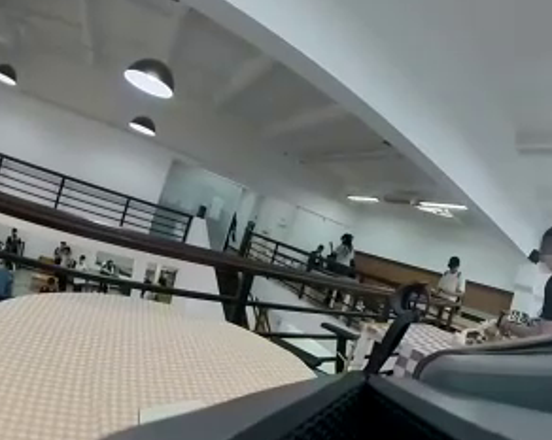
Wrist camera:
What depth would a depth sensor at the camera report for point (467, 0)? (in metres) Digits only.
1.97
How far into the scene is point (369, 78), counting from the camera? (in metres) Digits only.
1.85
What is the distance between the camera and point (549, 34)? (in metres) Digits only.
1.72
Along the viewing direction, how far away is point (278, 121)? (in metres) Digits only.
6.85
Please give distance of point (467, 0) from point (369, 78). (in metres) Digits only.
1.60
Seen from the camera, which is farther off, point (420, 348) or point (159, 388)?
point (420, 348)
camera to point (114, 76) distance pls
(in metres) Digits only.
6.03
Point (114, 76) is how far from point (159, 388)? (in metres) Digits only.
7.32
